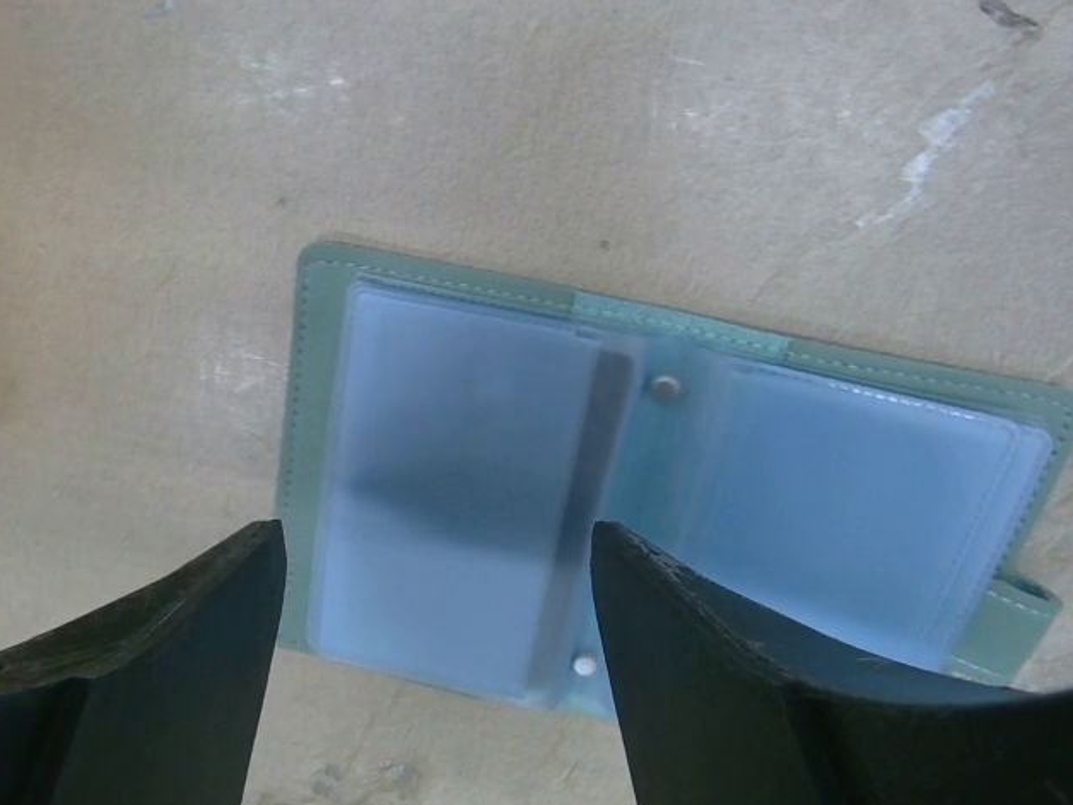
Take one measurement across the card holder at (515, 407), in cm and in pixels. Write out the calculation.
Real size ≈ 17.3 cm
Opposite edges: (284, 444), (1053, 598)
Size in pixels = √((1053 − 284)² + (598 − 444)²) = 784 px
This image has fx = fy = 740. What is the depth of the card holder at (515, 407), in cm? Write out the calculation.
Distance = focal length × real size ÷ size in pixels = 740 × 17.3 ÷ 784 = 16.3 cm
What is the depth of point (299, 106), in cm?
15.1
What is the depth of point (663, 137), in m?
0.141
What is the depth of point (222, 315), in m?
0.169
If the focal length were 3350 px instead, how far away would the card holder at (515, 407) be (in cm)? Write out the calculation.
Distance = focal length × real size ÷ size in pixels = 3350 × 17.3 ÷ 784 = 73.9 cm
